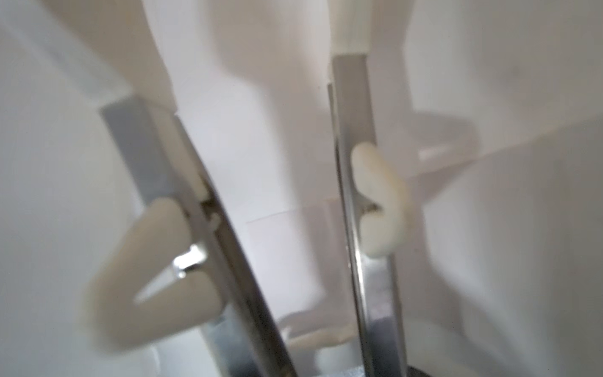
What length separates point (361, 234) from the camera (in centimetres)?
7.5

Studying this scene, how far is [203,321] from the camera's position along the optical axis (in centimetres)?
7.0

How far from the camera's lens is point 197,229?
75mm

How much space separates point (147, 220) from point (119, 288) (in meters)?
0.014

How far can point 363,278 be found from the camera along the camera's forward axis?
0.076 meters

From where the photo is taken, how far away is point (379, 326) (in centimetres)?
7.4

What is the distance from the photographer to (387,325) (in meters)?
0.074

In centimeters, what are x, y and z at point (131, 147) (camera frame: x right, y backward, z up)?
(-3.9, -7.6, 0.9)

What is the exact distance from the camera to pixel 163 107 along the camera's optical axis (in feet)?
0.272

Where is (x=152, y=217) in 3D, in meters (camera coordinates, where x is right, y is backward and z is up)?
(-0.033, -0.072, -0.007)

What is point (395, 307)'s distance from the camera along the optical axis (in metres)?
0.074

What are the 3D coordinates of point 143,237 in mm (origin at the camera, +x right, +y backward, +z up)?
(-34, -70, -10)

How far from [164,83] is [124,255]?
46 millimetres

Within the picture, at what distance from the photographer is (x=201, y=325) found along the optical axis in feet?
0.241
